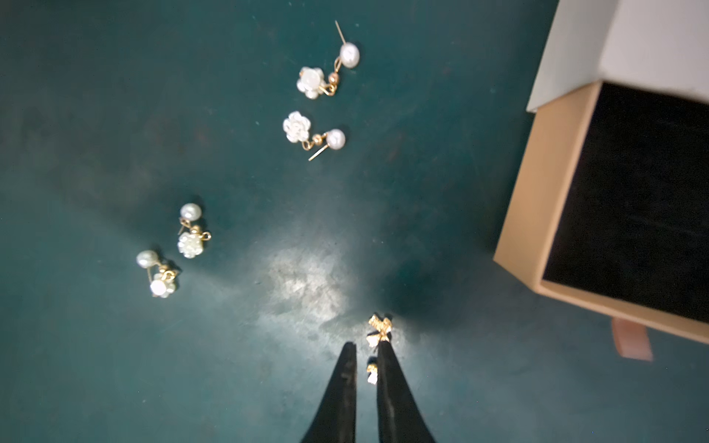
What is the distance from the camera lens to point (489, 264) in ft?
0.37

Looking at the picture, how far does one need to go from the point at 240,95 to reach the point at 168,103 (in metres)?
0.04

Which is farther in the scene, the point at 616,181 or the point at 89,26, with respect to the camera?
the point at 89,26

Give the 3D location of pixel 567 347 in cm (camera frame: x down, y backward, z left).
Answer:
(5.5, -11.4, -9.7)

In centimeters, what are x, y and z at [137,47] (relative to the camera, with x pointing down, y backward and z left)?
(-7.8, -12.1, 10.7)

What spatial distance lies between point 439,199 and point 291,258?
7.6cm

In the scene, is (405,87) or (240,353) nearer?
(405,87)

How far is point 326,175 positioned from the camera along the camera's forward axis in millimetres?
117

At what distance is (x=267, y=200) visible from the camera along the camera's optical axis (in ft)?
0.40

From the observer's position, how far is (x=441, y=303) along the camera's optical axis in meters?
0.12

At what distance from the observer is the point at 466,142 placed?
0.358 feet

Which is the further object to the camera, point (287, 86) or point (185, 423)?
point (185, 423)

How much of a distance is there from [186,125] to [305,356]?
12.4 cm

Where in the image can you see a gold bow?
(372, 374)

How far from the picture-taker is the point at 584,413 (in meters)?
0.12

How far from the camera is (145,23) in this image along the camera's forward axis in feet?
0.39

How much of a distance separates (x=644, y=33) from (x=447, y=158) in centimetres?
6.2

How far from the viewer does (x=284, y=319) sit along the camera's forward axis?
12.8 centimetres

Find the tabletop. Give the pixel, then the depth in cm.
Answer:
(114, 114), 12.6 cm
